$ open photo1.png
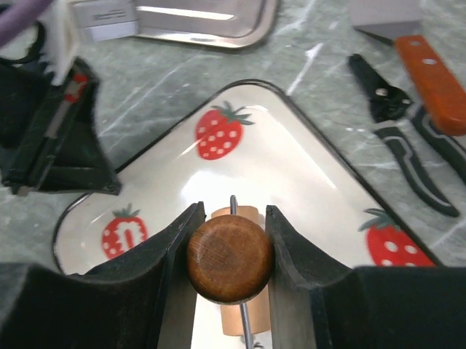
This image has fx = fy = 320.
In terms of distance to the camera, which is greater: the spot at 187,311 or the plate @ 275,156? The plate @ 275,156.
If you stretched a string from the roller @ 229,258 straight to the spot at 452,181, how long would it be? Approximately 263 mm.
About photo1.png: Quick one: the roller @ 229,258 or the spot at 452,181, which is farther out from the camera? The spot at 452,181.
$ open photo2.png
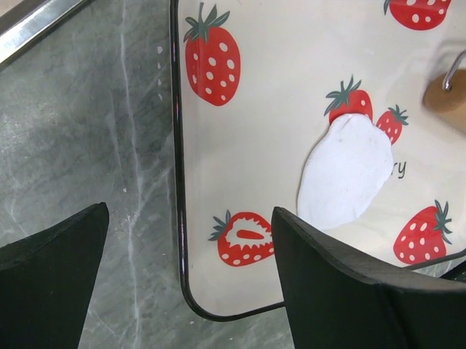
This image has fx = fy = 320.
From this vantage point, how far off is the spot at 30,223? Approximately 186 mm.
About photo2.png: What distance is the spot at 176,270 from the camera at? Approximately 238 mm.
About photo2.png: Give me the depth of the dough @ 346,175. Approximately 278 mm.
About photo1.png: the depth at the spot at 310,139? Approximately 292 mm.
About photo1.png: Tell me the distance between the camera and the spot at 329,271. Approximately 73 mm.
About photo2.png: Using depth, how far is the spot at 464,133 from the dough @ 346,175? Approximately 160 mm.
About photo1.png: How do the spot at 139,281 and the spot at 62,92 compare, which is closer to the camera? The spot at 139,281.
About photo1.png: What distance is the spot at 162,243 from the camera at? Approximately 96 mm.
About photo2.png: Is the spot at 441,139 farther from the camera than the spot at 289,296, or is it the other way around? The spot at 441,139.
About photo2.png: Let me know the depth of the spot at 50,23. Approximately 164 mm.
